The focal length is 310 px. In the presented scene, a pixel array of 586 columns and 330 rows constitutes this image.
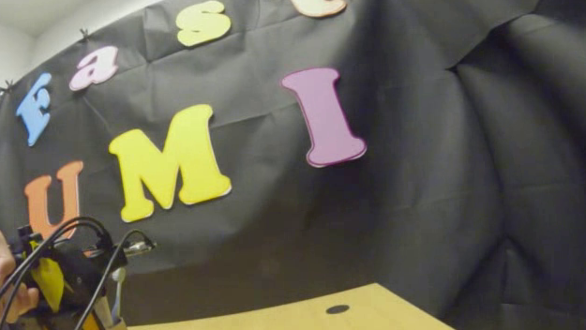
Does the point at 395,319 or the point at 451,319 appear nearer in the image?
the point at 395,319

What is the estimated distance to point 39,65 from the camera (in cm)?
113.5

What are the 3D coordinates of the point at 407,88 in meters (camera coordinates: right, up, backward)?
(0.335, 0.269, -0.817)

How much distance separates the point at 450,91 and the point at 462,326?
0.758 m

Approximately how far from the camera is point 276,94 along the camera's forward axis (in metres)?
0.855

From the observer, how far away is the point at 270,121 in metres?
0.820

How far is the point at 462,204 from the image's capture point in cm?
70.1

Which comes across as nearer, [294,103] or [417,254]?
[417,254]

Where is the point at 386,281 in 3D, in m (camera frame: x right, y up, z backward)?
(0.254, -0.329, -0.700)

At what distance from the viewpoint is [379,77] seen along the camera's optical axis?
0.842m

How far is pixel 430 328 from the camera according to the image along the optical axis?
1.194 feet

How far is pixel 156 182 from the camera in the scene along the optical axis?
2.652 ft

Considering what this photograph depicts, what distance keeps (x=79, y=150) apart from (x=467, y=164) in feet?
4.099

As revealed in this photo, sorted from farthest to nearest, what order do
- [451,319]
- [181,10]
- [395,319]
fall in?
[181,10], [451,319], [395,319]

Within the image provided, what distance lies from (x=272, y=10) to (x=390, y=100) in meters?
0.609

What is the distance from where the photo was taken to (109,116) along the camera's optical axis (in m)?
0.927

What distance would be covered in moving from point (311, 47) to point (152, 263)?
89.2cm

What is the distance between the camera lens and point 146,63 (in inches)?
39.53

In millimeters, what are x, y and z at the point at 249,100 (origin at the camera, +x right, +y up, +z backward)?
(-120, 219, -864)

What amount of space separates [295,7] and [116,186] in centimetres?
95.7

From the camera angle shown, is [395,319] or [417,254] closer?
[395,319]

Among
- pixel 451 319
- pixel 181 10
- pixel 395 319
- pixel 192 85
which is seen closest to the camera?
pixel 395 319

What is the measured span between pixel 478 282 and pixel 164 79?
1222 millimetres
